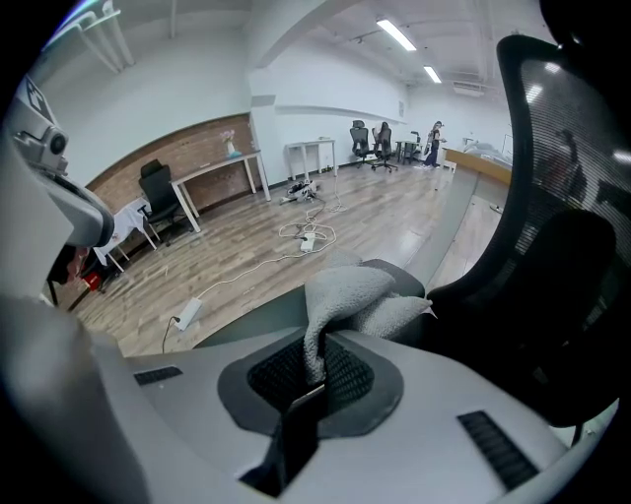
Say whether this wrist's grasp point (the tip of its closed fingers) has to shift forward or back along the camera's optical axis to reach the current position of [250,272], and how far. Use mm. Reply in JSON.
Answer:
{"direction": "forward", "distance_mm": 955}

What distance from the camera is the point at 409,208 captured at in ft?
5.20

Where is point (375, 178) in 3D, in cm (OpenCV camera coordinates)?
(114.7, -149.3, 263.2)

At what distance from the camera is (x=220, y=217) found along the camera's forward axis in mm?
1923

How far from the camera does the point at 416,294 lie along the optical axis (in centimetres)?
13.6

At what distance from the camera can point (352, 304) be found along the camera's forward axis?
0.338 feet

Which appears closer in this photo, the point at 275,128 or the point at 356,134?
the point at 275,128

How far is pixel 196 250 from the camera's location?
1.37 meters

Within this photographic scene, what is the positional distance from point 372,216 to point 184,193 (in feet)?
9.02

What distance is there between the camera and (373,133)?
2739 mm

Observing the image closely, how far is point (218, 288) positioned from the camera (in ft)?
3.15

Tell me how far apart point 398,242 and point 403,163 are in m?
4.35

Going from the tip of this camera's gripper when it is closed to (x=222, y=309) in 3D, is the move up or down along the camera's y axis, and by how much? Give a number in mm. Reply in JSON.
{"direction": "down", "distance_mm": 301}

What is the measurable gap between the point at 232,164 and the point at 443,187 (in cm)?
381.5

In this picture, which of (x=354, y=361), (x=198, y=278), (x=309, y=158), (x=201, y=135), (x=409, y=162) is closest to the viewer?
(x=354, y=361)

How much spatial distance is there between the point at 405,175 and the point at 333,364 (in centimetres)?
378.7

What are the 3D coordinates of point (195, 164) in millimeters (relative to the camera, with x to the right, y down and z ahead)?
(-1899, -1410, 1744)

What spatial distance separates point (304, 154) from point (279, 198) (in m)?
0.94

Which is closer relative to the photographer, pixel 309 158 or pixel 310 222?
pixel 310 222

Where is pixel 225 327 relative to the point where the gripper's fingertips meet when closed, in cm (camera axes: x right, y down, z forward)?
(-7.7, 1.4, 1.1)

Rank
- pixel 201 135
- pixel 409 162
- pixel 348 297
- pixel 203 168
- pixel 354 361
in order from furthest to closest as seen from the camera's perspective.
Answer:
pixel 409 162, pixel 201 135, pixel 203 168, pixel 348 297, pixel 354 361

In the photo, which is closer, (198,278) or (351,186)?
(198,278)

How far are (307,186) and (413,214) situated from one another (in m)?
1.42

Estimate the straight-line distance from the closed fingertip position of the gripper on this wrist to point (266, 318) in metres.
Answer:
0.04

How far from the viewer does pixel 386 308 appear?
0.351ft

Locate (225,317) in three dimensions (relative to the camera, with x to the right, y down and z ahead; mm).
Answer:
(-558, 385, 787)

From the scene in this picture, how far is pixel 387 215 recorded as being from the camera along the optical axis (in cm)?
149.7
